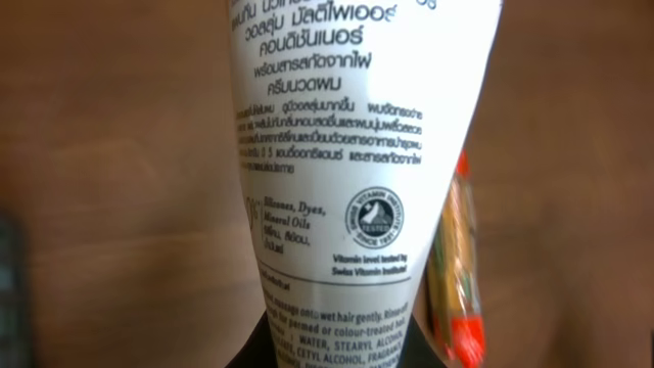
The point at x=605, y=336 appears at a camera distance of 54.1 centimetres.
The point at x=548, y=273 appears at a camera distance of 53.3 centimetres.
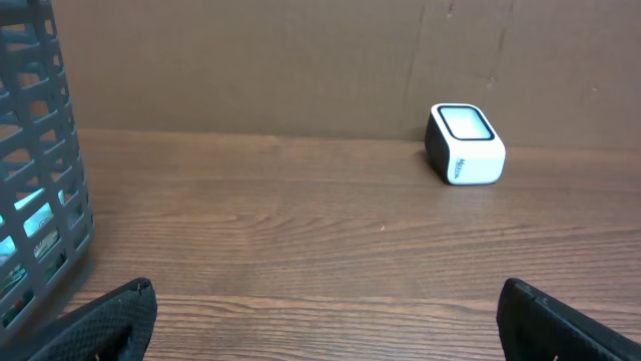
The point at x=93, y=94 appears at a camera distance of 61.3 centimetres.
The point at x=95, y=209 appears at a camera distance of 39.9 centimetres.
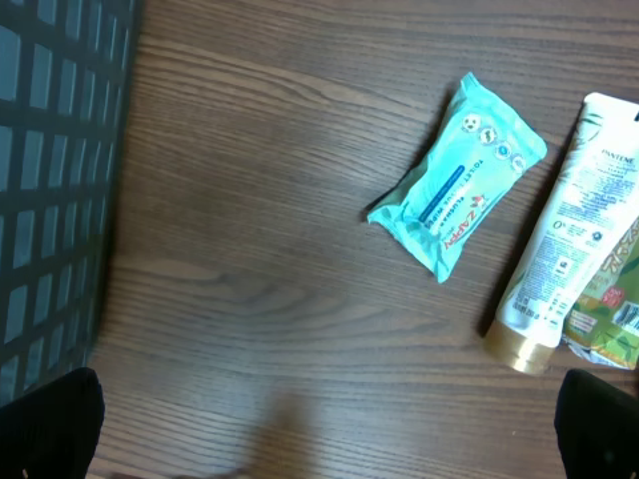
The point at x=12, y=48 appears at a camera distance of 17.1 centimetres.
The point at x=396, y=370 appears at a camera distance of 36.2 centimetres.
